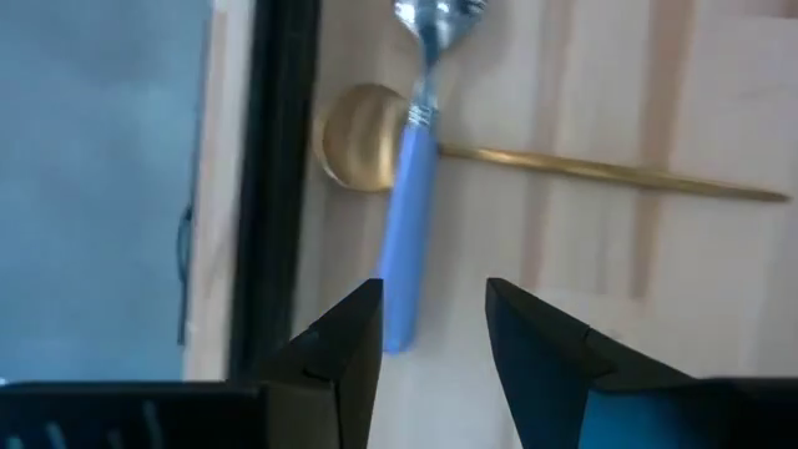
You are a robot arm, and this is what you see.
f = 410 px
Find the gripper displacement, left-right and up-down in the camera view, that aligns it with the purple-blue handle. Use millimetres. No need to be exact. Write numbers in words.
ten millimetres to the left / one millimetre up
How far ahead of the fingertips is the purple-blue handle, measured along the gripper's pointing direction (millimetres)? No need to be exact. Write numbers in words.
thirty-six millimetres
How close are the fingertips to the gold spoon, distance-wise (millimetres)? No need to be exact. Write numbers in words.
sixty-five millimetres
